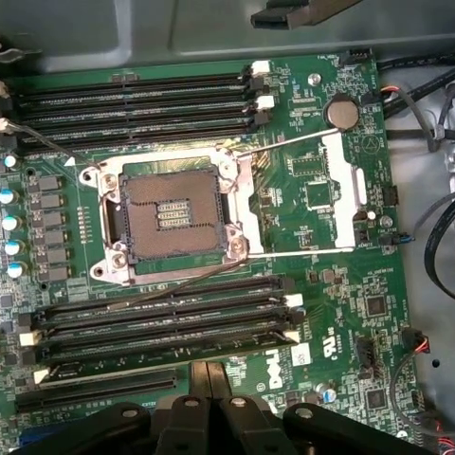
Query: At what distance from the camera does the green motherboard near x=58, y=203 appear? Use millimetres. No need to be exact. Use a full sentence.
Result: Seen from the camera, the green motherboard near x=58, y=203 lies at a depth of 213 millimeters.
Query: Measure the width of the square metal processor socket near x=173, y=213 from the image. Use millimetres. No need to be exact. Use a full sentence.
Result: Edge to edge, the square metal processor socket near x=173, y=213 spans 58 millimeters.
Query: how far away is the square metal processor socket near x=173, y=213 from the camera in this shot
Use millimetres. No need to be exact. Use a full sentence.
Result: The square metal processor socket near x=173, y=213 appears at a camera distance of 225 millimeters.
